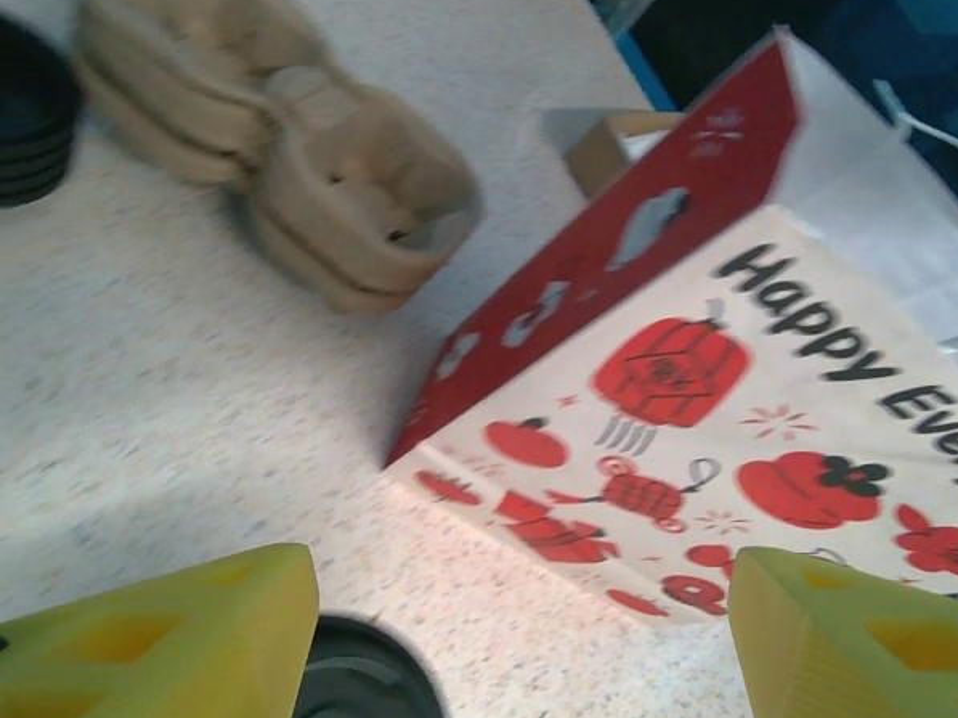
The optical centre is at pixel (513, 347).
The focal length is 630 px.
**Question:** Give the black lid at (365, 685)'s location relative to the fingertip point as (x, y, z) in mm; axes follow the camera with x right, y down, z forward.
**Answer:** (-46, 67, 94)

